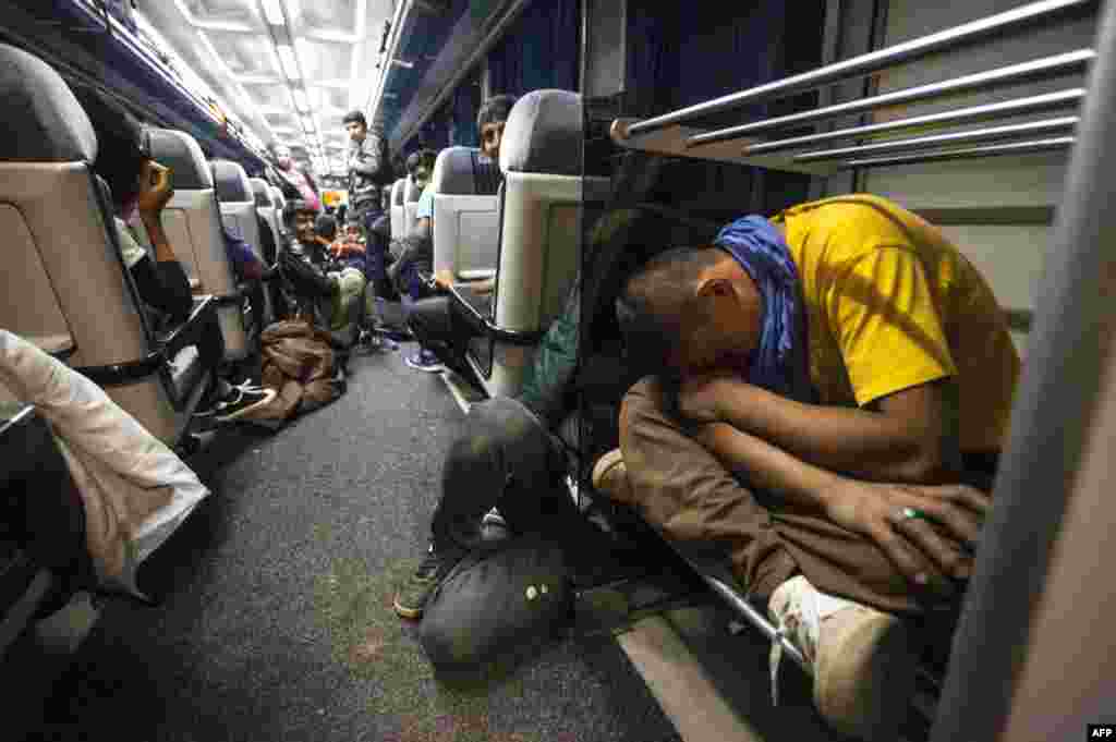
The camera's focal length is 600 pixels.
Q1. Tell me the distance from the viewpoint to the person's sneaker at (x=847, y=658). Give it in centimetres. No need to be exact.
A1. 73

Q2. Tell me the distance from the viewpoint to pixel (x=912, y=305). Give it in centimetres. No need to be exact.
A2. 81

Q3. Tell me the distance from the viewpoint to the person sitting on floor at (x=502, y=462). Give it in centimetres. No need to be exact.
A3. 125

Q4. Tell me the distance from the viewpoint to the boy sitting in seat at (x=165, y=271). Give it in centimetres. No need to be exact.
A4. 172

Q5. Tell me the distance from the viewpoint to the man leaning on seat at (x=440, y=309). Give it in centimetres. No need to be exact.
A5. 240

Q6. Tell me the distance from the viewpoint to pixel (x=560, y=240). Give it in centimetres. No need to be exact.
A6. 163

